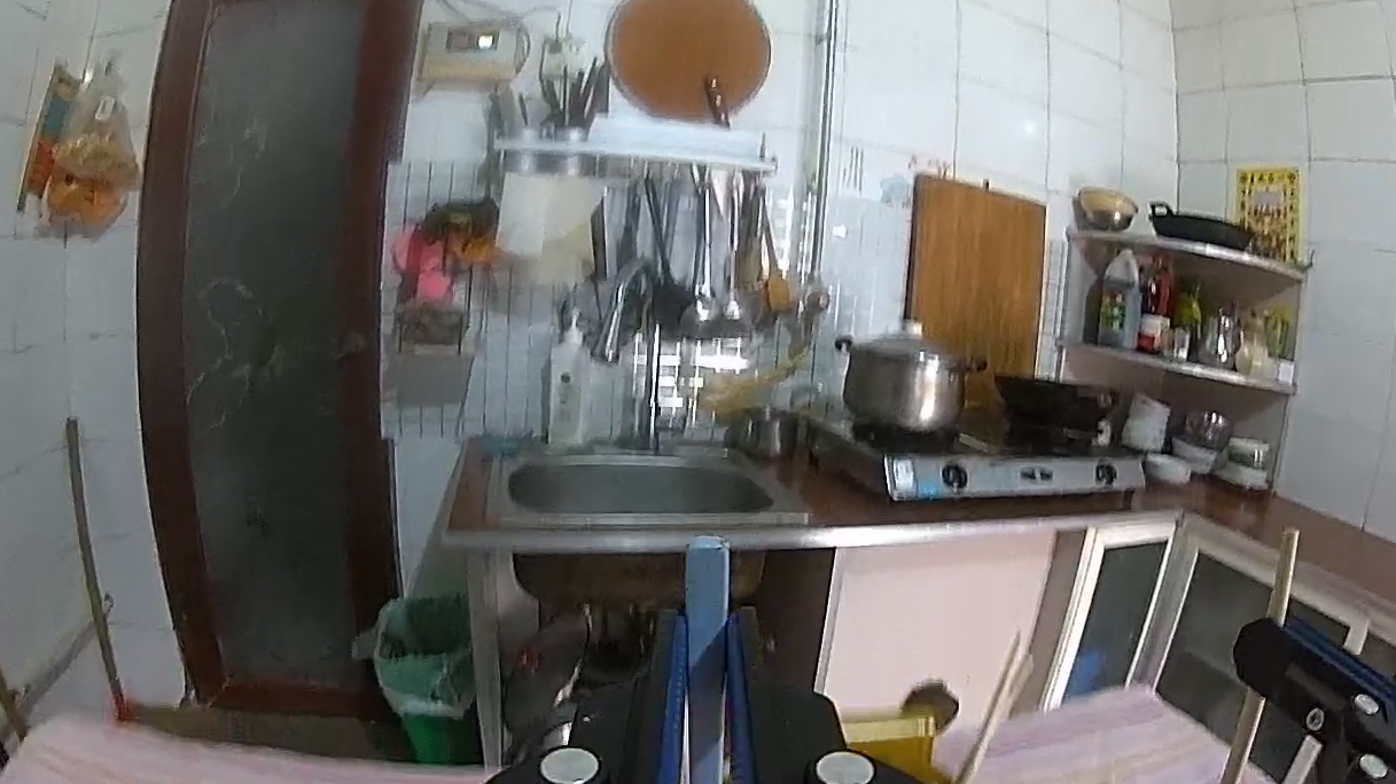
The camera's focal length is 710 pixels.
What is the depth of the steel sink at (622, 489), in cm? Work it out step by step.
True span ≈ 52.4 cm
Edges: (490, 491), (784, 488)
Apparent span = √((784 − 490)² + (491 − 488)²) = 294 px
Depth = focal length × true span / apparent span = 710 × 52.4 / 294 = 126.5 cm
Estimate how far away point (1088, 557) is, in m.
1.302
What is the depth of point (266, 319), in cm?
133.5
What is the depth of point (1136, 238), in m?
1.606
